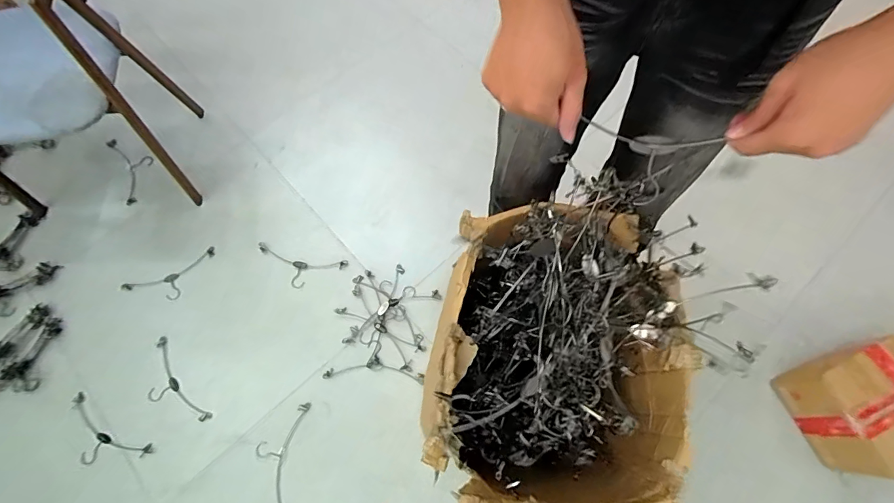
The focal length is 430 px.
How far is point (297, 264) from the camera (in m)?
1.293
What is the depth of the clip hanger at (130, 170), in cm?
143.4
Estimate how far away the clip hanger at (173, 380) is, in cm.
118.6
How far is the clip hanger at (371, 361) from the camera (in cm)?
120.3
